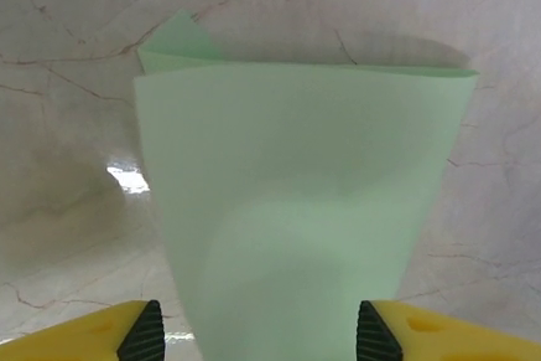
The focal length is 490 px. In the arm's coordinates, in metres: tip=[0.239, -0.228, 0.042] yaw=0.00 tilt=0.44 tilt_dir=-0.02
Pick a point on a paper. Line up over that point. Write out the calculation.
Paper: pixel (294, 175)
Spot straight below the gripper: (212, 247)
Error right in the picture ≈ 0.019 m
Error up in the picture ≈ 0.016 m
Picture right, in the arm's axes = (cos(yaw), sin(yaw)) = (cos(0.00), sin(0.00)) = (1.000, 0.000)
Picture up, in the arm's axes = (-sin(yaw), cos(yaw)) = (0.000, 1.000)
Move = error right · picture right + error up · picture up = 0.019 · (1.000, 0.000) + 0.016 · (0.000, 1.000) = (0.019, 0.016) m
New position = tip + move = (0.239, -0.228) + (0.019, 0.016) = (0.258, -0.212) m
Length of the move = √(0.019² + 0.016²) = 0.025 m
Lined up already (within 0.02 m)? 0.025 ≥ 0.02, so no
